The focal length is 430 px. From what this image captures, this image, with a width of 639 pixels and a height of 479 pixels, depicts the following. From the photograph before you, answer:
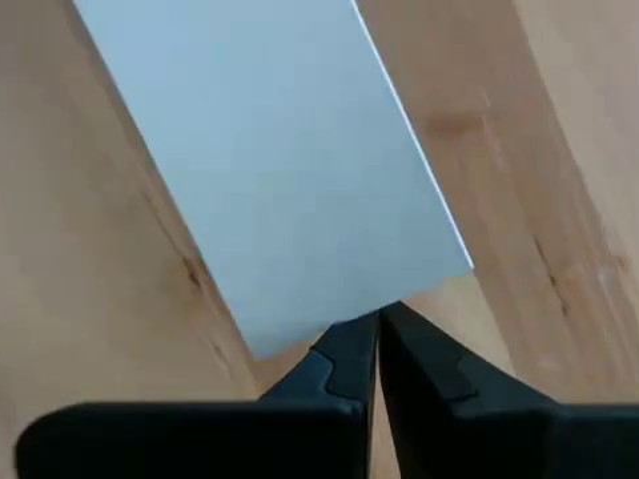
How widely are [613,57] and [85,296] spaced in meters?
0.200

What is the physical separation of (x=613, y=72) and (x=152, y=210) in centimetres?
16.2

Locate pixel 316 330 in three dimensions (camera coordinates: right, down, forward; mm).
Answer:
(-1, 20, 95)

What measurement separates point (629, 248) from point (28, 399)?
229 millimetres

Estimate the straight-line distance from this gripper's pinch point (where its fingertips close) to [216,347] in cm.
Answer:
7.8

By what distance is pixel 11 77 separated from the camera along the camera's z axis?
153 millimetres

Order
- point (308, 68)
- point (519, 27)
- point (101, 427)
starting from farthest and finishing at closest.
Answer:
point (519, 27) → point (308, 68) → point (101, 427)

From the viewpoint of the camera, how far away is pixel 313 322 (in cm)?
9.5

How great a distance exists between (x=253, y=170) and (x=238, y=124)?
10 millimetres

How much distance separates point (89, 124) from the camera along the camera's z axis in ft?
0.502

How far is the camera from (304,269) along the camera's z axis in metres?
0.093

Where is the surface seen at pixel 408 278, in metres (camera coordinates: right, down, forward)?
(0.019, 0.009, 0.093)

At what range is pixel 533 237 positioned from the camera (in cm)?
14.4

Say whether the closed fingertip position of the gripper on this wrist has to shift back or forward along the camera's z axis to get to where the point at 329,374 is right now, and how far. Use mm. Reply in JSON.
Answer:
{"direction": "back", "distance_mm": 45}

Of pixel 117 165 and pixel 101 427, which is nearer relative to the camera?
pixel 101 427

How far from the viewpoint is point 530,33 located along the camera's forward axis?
0.135 m

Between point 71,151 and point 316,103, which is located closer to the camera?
point 316,103

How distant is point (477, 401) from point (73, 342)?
0.523 feet

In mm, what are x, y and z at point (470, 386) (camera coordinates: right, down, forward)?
(22, 21, 60)

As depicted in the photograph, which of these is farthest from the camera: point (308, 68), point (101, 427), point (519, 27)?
point (519, 27)

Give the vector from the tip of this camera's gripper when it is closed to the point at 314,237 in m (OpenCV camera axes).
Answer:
(-0.016, -0.019, -0.016)

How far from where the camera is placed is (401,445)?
8.0cm

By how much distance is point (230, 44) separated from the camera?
0.088m

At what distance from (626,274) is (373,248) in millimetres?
107

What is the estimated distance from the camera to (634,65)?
0.133 m

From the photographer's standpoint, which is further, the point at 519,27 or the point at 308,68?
the point at 519,27

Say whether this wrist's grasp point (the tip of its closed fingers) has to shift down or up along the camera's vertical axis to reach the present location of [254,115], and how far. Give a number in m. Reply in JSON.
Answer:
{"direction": "up", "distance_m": 0.045}
